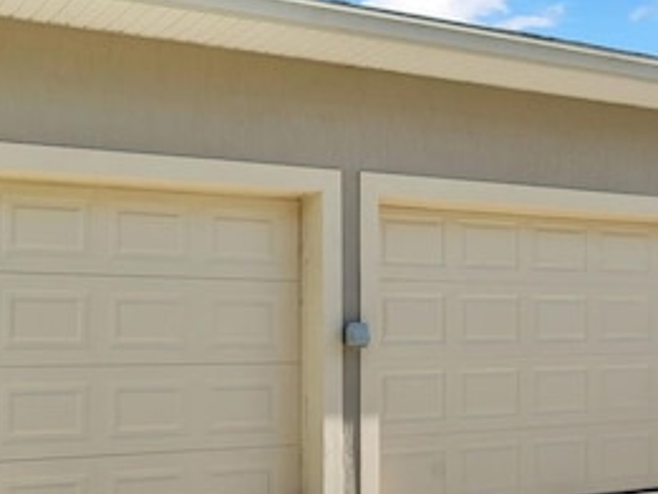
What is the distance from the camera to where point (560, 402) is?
6.89 m

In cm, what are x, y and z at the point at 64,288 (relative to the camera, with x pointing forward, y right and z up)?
(543, -148, -24)

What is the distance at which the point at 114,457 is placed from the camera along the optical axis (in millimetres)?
5492

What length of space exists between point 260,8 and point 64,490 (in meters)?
2.84

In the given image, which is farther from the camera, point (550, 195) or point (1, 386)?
point (550, 195)

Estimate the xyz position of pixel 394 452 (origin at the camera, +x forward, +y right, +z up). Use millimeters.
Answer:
(6270, 437, -1364)

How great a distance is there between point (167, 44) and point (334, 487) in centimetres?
279

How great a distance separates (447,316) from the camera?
6526 millimetres

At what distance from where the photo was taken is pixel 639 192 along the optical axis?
7033 millimetres

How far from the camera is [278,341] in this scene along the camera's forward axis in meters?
6.00

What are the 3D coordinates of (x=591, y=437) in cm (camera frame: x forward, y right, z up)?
(700, 196, -142)

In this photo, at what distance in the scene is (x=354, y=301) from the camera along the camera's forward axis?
5.99 m

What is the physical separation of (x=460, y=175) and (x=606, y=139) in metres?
1.30

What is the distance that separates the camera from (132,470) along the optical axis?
552 cm

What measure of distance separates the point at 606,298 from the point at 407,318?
1743 millimetres

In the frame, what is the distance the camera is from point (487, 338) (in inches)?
262

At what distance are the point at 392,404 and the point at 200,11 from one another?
2.78 m

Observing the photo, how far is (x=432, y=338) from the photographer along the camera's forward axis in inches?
254

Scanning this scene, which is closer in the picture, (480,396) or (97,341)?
(97,341)

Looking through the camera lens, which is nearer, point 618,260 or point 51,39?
point 51,39

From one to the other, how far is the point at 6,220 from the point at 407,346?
2628 mm
